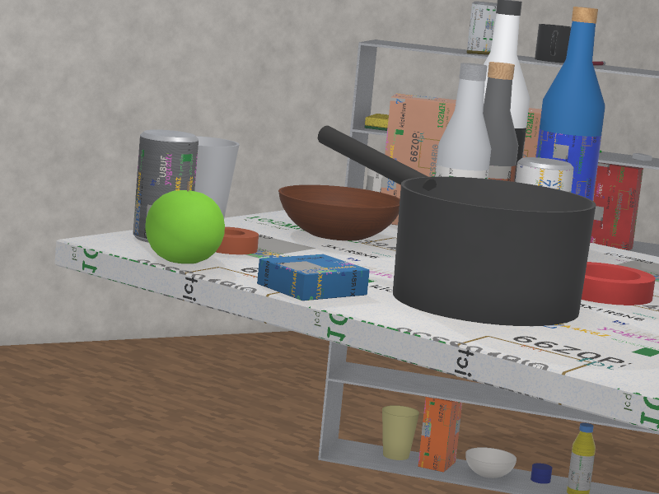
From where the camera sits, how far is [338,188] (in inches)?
79.46

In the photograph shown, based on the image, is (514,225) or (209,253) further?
(209,253)

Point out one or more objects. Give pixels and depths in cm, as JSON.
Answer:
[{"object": "bowl", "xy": [338, 216], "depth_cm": 187.8}]

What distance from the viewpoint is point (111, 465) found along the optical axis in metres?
3.474

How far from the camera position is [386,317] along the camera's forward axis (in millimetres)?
1553

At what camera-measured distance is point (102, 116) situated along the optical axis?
4.342m

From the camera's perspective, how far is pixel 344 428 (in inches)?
153.30

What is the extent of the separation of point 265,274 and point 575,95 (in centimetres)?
50.7

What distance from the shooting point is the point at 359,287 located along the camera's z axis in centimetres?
163.2

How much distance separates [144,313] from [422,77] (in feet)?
3.641

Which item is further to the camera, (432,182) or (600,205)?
(600,205)

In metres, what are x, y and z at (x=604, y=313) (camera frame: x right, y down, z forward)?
(0.286, 0.069, 1.664)

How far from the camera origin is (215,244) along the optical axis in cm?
168.9

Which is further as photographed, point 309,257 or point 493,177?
point 493,177

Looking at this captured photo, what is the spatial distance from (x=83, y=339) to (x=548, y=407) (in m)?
1.489

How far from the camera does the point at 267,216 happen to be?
203.4cm

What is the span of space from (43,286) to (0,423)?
29.15 inches

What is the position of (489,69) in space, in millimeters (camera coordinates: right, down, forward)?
(185, -206, 1852)
